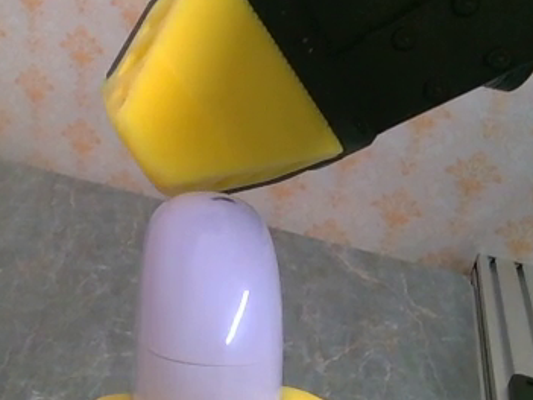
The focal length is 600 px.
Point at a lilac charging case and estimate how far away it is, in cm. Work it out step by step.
Pixel: (208, 346)
Edge pixels: (137, 348), (281, 354)
Size in the image = √((281 − 137)² + (354 − 348)²) = 144 px
Actual size ≈ 1.9 cm
Depth = focal length × actual size ÷ size in the image = 600 × 1.9 ÷ 144 = 7.9 cm
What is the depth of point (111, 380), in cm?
47.6
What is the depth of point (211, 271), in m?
0.077
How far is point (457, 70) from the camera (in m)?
0.138
